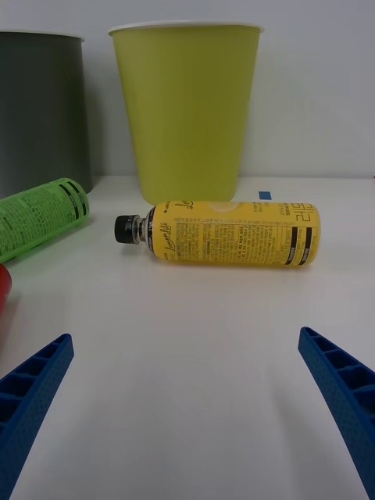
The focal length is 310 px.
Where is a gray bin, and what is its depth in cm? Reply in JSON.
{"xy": [43, 110], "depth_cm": 42.3}
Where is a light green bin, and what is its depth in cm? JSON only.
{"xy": [188, 110], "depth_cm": 38.3}
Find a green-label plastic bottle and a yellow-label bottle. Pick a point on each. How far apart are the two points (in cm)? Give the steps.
Green-label plastic bottle: at (37, 217), depth ≈ 34.3 cm
Yellow-label bottle: at (235, 233), depth ≈ 29.5 cm
Difference across the image ≈ 21.5 cm
Depth difference = 34.3 - 29.5 = 4.8 cm
Straight-line distance = √(difference across the image² + depth difference²) = √(21.5² + 4.8²) = 22.0 cm
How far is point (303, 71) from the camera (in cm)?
50.7
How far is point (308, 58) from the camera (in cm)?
49.7
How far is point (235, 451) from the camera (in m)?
0.169
